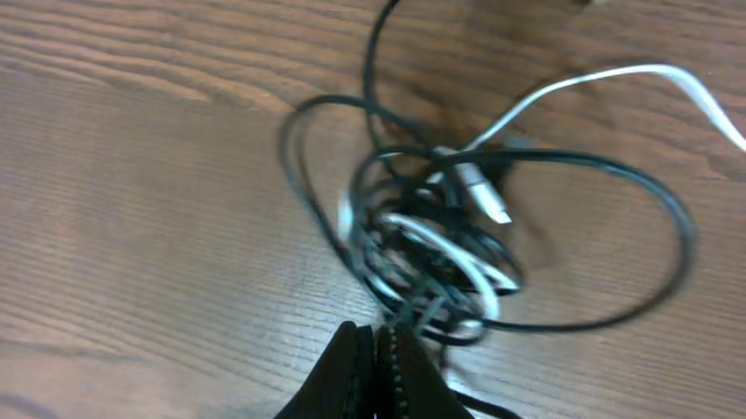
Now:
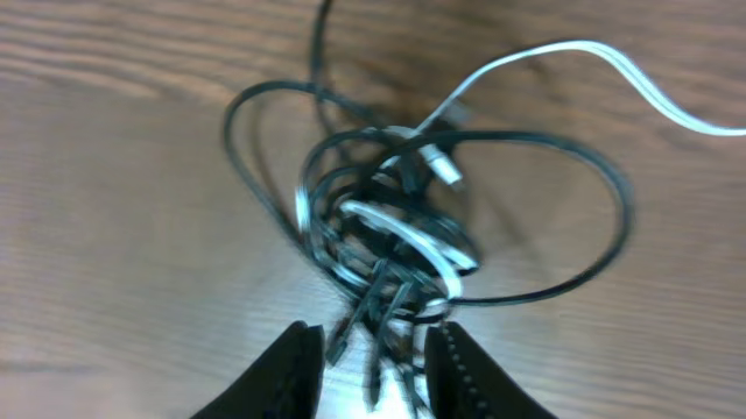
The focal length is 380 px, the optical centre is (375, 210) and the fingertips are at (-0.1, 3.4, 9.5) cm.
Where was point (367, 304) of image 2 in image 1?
[400, 317]
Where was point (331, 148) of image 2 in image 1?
[378, 161]
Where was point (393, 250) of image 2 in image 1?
[432, 265]
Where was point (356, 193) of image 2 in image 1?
[399, 207]
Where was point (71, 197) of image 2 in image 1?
[121, 193]
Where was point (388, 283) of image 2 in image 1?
[423, 298]
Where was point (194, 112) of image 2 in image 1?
[243, 118]
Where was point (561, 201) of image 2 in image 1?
[604, 225]
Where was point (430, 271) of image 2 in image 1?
[467, 289]
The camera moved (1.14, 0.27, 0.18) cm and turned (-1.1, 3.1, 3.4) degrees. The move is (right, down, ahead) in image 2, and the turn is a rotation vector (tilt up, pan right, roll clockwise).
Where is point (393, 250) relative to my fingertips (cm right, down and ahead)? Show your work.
In image 1: (432, 265)
Lens distortion: small
Corrected for the turn = (432, 265) rotated by (1.1, -3.1, -3.4) degrees = (414, 254)
Shift in x = 414 - 393 = 21 px
Pixels from centre = 414 - 375 = 39 px
Depth = (focal length × move right - pixels from centre × move ahead) / shift = (380 × 1.14 - 39 × 0.18) / 21 = (433.2 - 7.02) / 21 = 426.18 / 21 = 20.3 cm
Right of the camera = (x - centre x) × depth / focal length = (393 - 375) × 20.3 / 380 = 1.0 cm
Down from the camera = (y - centre y) × depth / focal length = (250 - 210) × 20.3 / 380 = 2.1 cm
From the fingertips = (right, down, depth) - fingertips = (1.0, 2.1, 20.3) - (-0.1, 3.4, 9.5) = (1.1, -1.3, 10.8) cm
If I closed now, would that point be between the fingertips? no
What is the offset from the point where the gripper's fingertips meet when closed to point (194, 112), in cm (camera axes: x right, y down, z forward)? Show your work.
In image 1: (243, 118)
Lens distortion: small
Corrected for the turn = (243, 118) rotated by (1.1, -3.1, -3.4) degrees = (213, 117)
Shift in x = 213 - 194 = 19 px
Pixels from centre = 213 - 375 = -162 px
Depth = (focal length × move right - pixels from centre × move ahead) / shift = (380 × 1.14 - (-162) × 0.18) / 19 = (433.2 - (-29.16)) / 19 = 462.36 / 19 = 24.3 cm
Right of the camera = (x - centre x) × depth / focal length = (194 - 375) × 24.3 / 380 = -11.6 cm
Down from the camera = (y - centre y) × depth / focal length = (112 - 210) × 24.3 / 380 = -6.3 cm
From the fingertips = (right, down, depth) - fingertips = (-11.6, -6.3, 24.3) - (-0.1, 3.4, 9.5) = (-11.5, -9.7, 14.8) cm
If I closed now, would that point be between the fingertips? no
